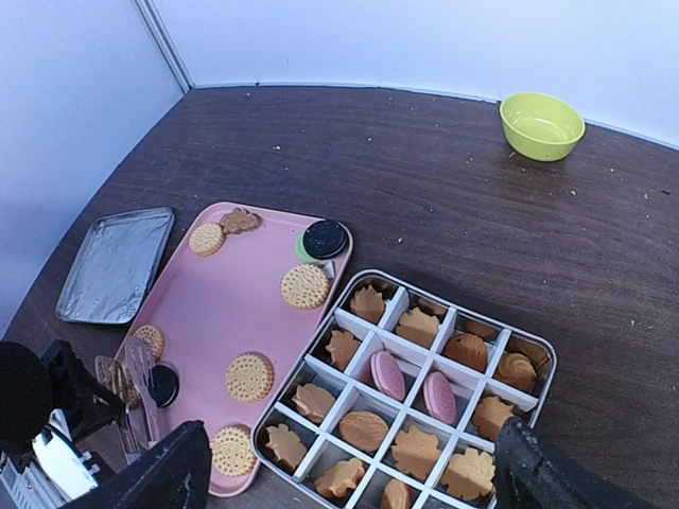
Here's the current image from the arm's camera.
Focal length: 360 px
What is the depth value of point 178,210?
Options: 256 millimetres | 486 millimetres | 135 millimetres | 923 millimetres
486 millimetres
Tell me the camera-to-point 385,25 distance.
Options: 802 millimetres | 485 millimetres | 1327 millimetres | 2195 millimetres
485 millimetres
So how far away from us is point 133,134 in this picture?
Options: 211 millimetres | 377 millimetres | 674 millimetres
674 millimetres
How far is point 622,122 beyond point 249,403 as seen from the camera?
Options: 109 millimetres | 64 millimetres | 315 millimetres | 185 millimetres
109 millimetres
